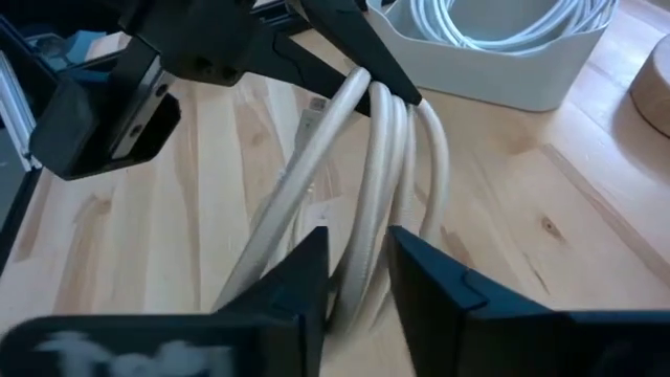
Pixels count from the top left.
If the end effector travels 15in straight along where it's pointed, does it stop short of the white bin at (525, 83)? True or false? false
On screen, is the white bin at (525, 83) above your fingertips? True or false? true
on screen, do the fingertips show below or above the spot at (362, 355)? above
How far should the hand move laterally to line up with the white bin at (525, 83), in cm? 14.9 to the right
